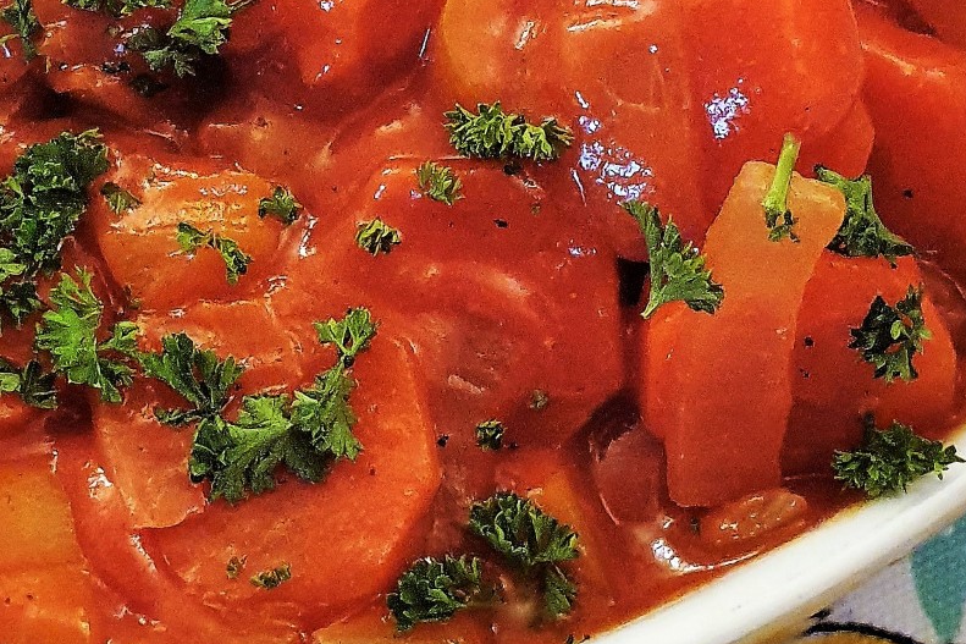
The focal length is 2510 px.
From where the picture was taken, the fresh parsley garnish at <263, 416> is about 0.23 m away.
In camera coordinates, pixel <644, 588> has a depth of 0.24 m.
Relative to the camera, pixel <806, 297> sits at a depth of 0.24 m.
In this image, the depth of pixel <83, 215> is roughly 0.24 m.
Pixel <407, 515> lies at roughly 0.23 m from the camera.
